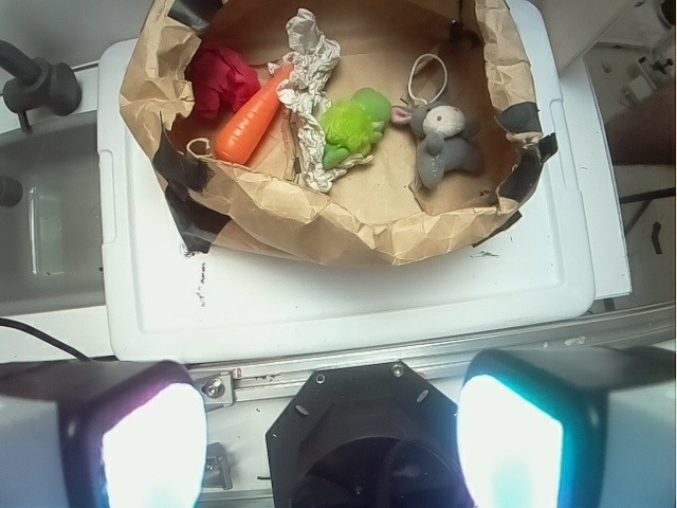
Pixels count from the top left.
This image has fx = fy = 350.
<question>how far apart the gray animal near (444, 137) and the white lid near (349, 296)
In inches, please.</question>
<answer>6 inches</answer>
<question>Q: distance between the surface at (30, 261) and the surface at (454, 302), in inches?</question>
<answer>16 inches</answer>
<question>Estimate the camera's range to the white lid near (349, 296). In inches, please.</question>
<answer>11 inches</answer>
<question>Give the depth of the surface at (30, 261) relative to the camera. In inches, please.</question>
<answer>13 inches</answer>
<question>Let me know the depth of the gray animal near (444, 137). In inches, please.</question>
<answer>10 inches</answer>
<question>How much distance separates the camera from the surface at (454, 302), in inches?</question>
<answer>11 inches</answer>
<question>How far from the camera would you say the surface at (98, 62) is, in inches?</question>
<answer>13 inches</answer>
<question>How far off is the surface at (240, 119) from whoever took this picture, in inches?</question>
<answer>11 inches</answer>
